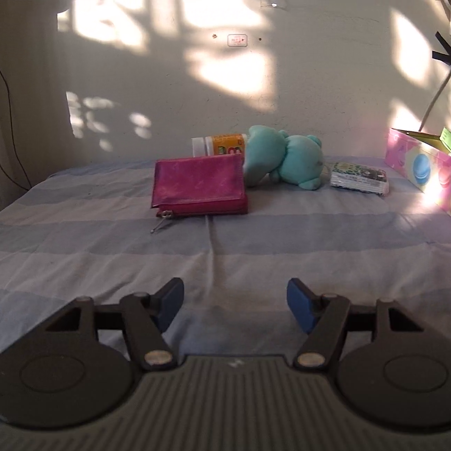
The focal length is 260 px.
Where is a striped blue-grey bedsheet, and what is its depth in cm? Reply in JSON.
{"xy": [77, 235], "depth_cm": 25.2}
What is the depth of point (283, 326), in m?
0.15
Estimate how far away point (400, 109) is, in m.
0.42
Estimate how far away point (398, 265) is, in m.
0.19
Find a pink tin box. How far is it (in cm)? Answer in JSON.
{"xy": [426, 157], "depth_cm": 29.9}
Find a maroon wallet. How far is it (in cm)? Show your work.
Position in the image: (197, 185)
Edge pixels: (153, 188), (244, 183)
Apparent span = √((244 − 153)² + (188 − 183)²) = 91 px
Real span ≈ 9.9 cm
Distance = focal length × real span ÷ apparent span = 260 × 9.9 ÷ 91 = 28.3 cm
